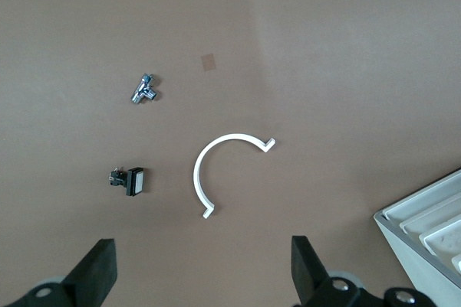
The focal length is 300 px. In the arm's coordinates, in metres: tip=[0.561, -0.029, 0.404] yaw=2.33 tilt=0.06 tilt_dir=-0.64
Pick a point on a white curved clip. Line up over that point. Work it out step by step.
White curved clip: pixel (263, 146)
Spot straight below the gripper: (232, 142)
Offset right in the image ≈ 0.057 m
Offset up in the image ≈ -0.006 m
Image right, in the arm's axes = (cos(yaw), sin(yaw)) = (cos(2.33), sin(2.33)) = (-0.688, 0.725)
Image up, in the arm's axes = (-sin(yaw), cos(yaw)) = (-0.725, -0.688)
Move = offset right × image right + offset up × image up = 0.057 × (-0.688, 0.725) + (-0.006) × (-0.725, -0.688) = (-0.035, 0.045) m
Goal = tip + move = (0.561, -0.029) + (-0.035, 0.045) = (0.526, 0.016) m
Length of the move = √((-0.035)² + 0.045²) = 0.057 m
Lined up already (within 0.02 m)? 0.057 ≥ 0.02, so no
